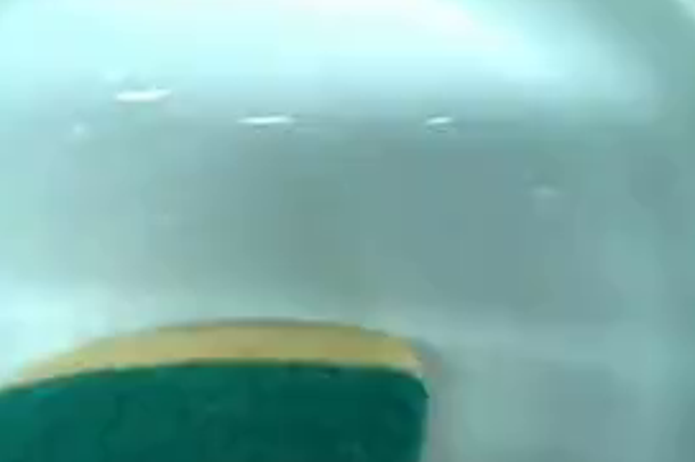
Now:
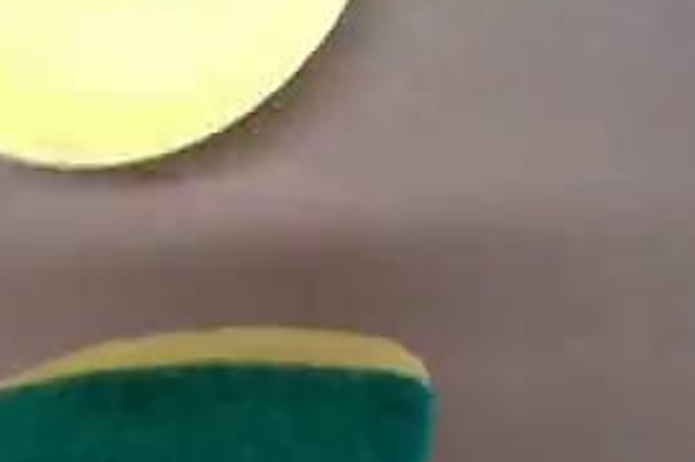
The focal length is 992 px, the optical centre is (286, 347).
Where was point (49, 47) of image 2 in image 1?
out of view
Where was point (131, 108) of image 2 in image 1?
out of view
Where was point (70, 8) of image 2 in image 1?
out of view
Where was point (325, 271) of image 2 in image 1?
out of view
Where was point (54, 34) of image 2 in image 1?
out of view
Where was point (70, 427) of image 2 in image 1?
moved
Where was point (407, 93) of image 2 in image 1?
out of view
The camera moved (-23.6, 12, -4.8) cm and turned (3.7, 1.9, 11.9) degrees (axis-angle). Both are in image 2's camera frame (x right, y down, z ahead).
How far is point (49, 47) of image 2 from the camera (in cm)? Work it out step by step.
Same point in image 1: out of view, so can't triangulate
Estimated depth ~ 22.7 cm
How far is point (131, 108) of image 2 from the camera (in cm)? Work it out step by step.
Same point in image 1: out of view, so can't triangulate
Estimated depth ~ 22.8 cm
